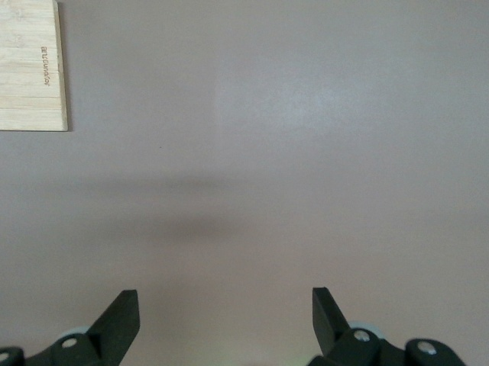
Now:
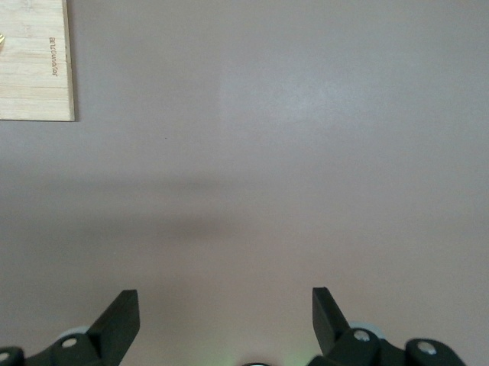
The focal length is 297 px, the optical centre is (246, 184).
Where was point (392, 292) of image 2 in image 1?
[392, 300]
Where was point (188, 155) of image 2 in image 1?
[183, 164]
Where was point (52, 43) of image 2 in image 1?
[44, 52]
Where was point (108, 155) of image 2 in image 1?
[103, 164]
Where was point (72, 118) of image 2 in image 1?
[65, 128]
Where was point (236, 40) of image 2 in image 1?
[231, 48]
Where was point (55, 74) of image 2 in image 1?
[47, 83]
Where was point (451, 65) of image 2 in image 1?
[448, 70]
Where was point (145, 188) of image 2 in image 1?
[140, 198]
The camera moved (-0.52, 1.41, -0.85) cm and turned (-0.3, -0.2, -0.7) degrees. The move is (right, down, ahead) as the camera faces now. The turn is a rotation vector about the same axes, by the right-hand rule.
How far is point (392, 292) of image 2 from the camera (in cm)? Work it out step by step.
Match in image 1: (392, 300)
Lens distortion: small
With the camera's turn undone = (392, 300) rotated by (0.3, 0.2, 0.7) degrees = (392, 300)
Disparity in y = 300 - 292 = 8 px, too small to triangulate
Estimated depth ~ 65.2 cm
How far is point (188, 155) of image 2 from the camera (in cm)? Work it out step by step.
Match in image 1: (183, 164)
Lens distortion: small
With the camera's turn undone = (183, 164) rotated by (0.3, 0.2, 0.7) degrees = (184, 162)
Disparity in y = 162 - 155 = 7 px, too small to triangulate
Estimated depth ~ 60.9 cm
